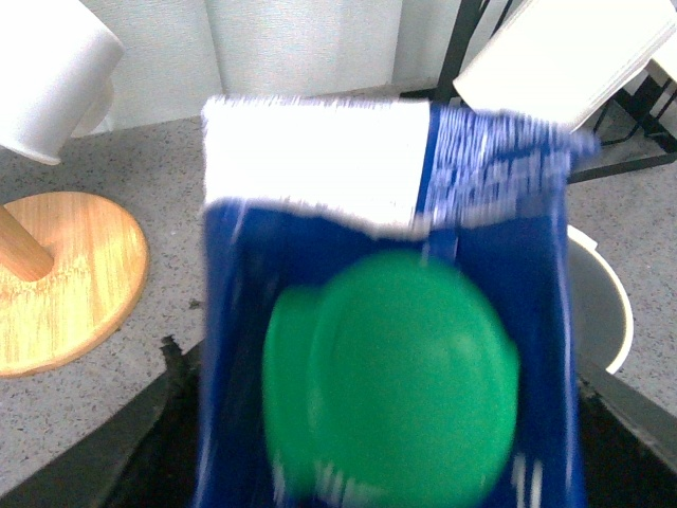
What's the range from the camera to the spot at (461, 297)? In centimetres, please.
6.2
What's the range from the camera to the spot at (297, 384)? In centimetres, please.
6.1
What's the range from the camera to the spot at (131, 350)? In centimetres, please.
25.4
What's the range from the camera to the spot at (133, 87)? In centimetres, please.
33.4
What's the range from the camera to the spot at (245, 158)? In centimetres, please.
6.2
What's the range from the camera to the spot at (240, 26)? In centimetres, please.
33.2
